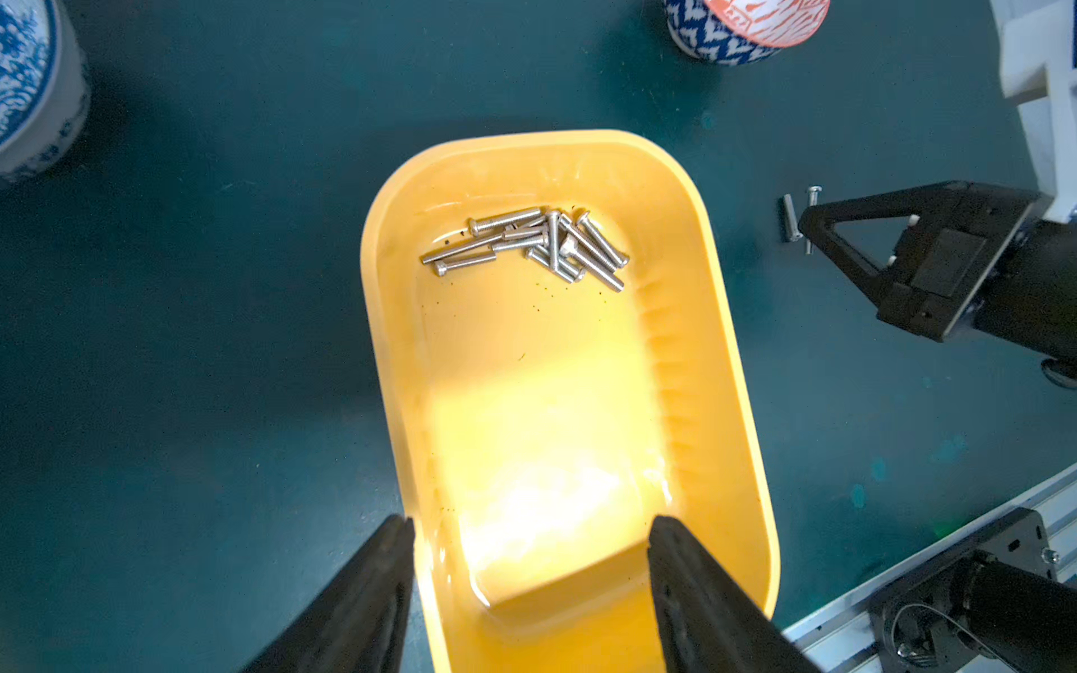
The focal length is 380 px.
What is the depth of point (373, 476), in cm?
19.5
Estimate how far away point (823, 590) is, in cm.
26.2
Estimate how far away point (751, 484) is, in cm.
18.3
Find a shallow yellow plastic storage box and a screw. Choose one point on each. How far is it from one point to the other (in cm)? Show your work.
Shallow yellow plastic storage box: pixel (570, 412), depth ≈ 22.3 cm
Screw: pixel (443, 267), depth ≈ 20.6 cm
Offset across the image ≈ 10.5 cm
Depth offset = 22.3 - 20.6 = 1.7 cm
Total distance = √(offset across the image² + depth offset²) = √(10.5² + 1.7²) = 10.6 cm
